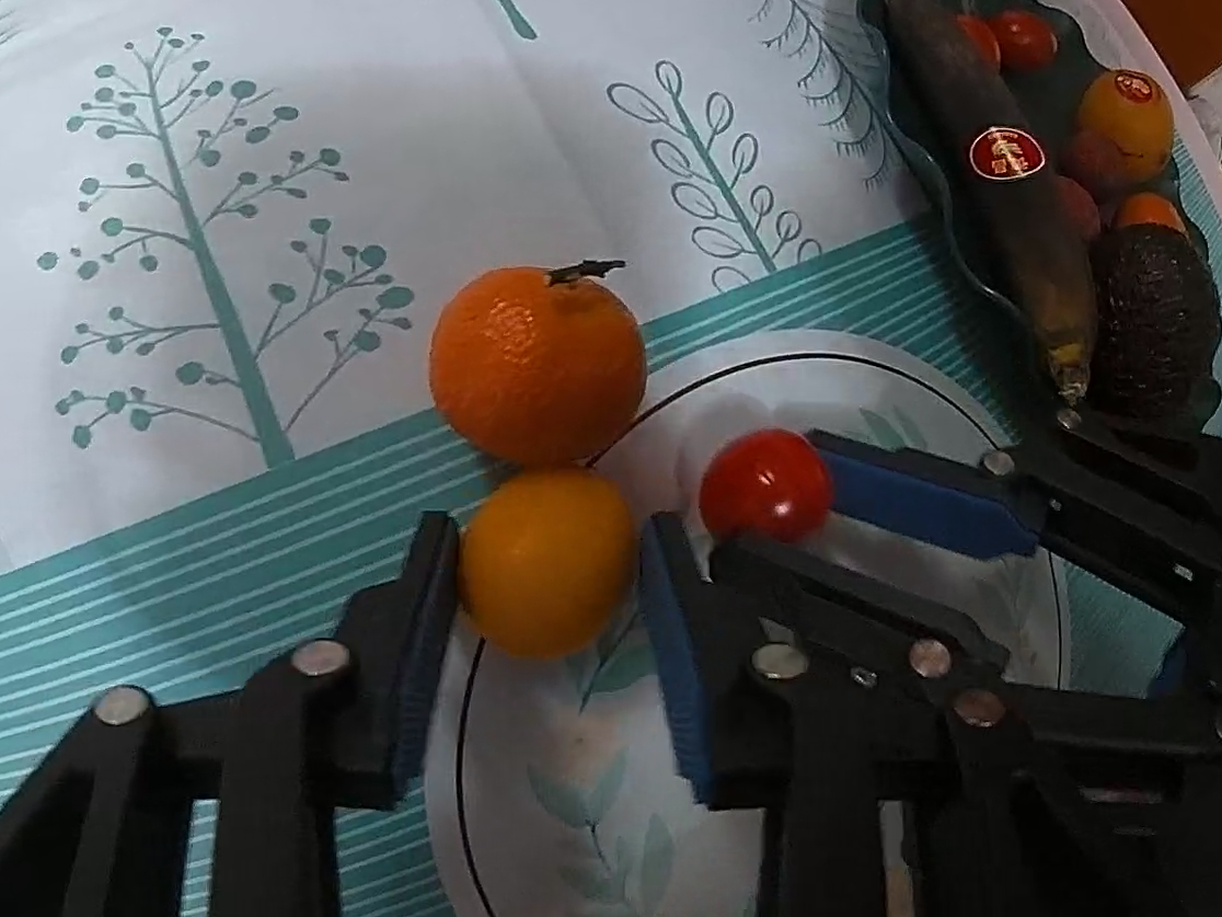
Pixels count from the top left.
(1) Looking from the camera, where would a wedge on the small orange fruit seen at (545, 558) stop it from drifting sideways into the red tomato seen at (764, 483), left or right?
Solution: right
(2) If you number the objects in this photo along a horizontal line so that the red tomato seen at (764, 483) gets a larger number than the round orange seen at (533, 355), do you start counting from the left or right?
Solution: left
